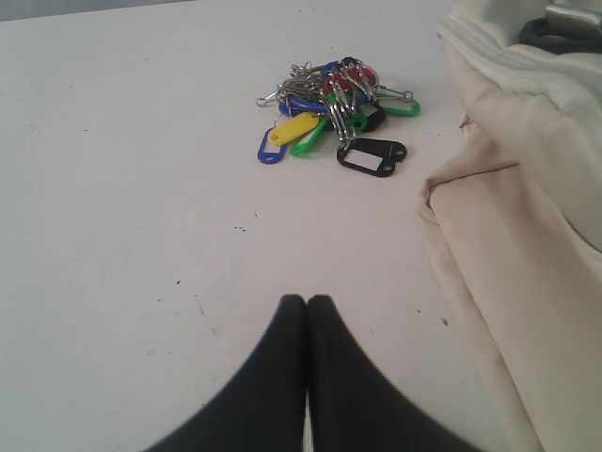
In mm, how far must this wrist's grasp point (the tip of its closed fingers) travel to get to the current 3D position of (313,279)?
172

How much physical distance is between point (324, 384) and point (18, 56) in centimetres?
63.4

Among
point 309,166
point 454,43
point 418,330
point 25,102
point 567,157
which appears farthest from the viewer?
point 25,102

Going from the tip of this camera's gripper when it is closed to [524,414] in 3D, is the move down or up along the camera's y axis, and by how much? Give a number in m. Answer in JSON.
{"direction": "down", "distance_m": 0.065}

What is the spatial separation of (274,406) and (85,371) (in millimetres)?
230

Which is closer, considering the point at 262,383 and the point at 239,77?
the point at 262,383

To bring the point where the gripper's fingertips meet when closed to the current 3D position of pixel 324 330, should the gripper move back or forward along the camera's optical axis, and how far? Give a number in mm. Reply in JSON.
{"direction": "back", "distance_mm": 24}

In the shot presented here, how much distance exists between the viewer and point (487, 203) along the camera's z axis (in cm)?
28.7

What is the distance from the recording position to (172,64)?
51.9cm

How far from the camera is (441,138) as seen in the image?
0.383m

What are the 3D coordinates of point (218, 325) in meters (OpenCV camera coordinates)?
(-0.048, 0.071, 0.273)

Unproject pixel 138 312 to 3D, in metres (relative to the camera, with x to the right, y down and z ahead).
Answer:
(-0.098, 0.065, 0.284)

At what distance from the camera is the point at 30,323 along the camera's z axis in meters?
0.285

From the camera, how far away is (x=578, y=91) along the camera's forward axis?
0.130m

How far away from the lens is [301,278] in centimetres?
29.2

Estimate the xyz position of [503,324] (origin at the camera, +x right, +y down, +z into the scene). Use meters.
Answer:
(0.104, 0.061, 0.238)

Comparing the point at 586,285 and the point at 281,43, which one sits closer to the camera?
the point at 586,285

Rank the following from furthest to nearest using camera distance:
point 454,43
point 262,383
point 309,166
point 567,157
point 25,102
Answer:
point 25,102, point 309,166, point 454,43, point 567,157, point 262,383

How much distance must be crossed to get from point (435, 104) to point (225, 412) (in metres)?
0.395

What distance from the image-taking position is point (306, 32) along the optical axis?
55.1 cm

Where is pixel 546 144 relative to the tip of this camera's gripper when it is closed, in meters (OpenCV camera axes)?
(0.073, -0.050, 0.021)

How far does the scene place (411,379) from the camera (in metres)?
0.241

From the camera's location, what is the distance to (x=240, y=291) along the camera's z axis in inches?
11.37

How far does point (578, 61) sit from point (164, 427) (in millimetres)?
236

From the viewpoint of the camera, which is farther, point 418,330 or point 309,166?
point 309,166

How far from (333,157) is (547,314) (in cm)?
19.7

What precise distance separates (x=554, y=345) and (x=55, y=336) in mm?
271
